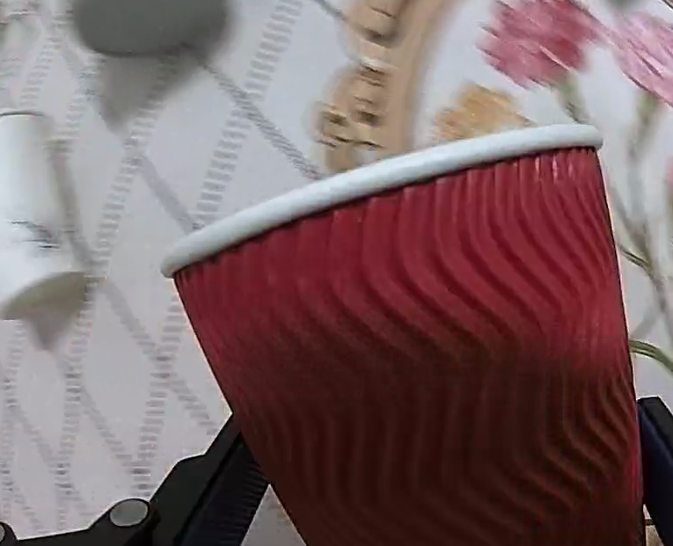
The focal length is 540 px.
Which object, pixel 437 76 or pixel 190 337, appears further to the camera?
pixel 190 337

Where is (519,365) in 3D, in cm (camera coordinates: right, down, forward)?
(2.4, 1.2, 6.7)

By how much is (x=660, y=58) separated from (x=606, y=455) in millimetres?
181

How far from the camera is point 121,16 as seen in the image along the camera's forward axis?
0.21m

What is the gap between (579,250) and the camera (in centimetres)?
7.1

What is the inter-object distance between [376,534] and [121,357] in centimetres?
22.0

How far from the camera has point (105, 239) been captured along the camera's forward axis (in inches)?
10.54

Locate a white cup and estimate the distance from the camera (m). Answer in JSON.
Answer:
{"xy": [16, 214], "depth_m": 0.232}

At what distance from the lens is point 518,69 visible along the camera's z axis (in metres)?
0.20

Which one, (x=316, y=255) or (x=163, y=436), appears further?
(x=163, y=436)

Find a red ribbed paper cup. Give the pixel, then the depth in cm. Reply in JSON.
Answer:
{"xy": [420, 408], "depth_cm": 6.8}

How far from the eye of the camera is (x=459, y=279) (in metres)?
0.07

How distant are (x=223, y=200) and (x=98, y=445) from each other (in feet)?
0.50

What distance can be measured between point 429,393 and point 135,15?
219 millimetres

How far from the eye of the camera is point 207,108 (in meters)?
0.25

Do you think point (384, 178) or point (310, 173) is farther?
point (310, 173)

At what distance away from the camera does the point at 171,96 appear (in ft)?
0.84

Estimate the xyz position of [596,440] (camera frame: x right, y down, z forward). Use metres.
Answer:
(0.039, 0.026, 0.073)

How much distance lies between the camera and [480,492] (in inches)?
2.73
